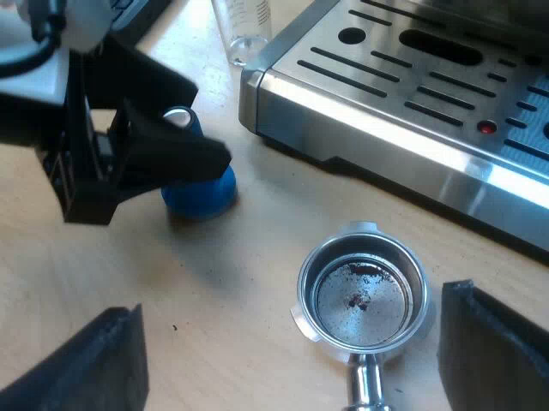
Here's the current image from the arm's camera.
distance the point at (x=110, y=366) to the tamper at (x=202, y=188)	249 millimetres
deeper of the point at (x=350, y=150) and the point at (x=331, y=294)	the point at (x=350, y=150)
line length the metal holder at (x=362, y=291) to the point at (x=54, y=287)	196 millimetres
